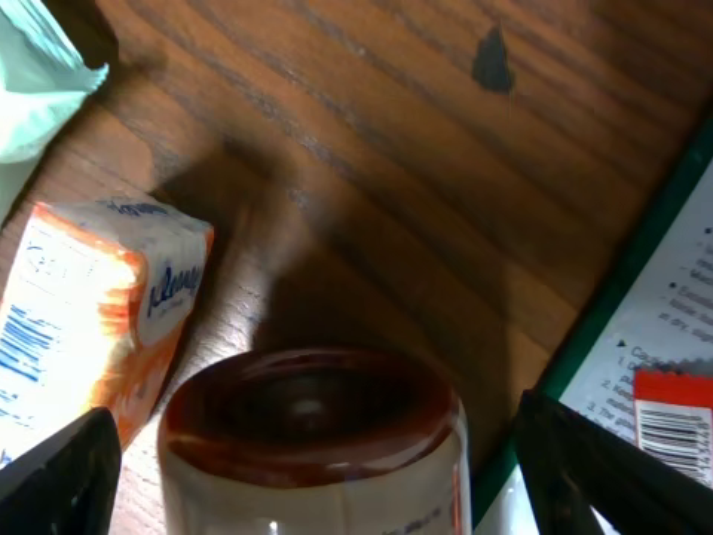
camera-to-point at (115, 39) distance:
12.6 cm.
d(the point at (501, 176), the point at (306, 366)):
7.1 cm.
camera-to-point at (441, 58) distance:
12.7 cm.
